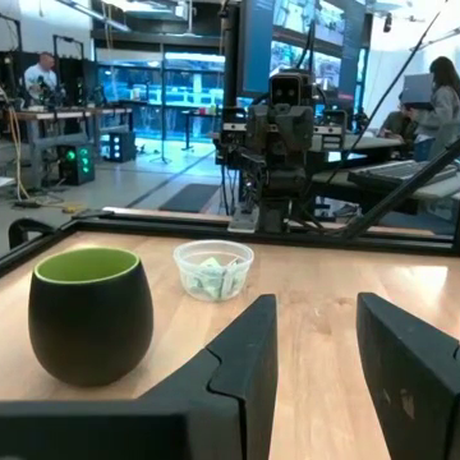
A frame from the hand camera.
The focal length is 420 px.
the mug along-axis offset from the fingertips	7.4 in
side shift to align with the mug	left 6.2 in
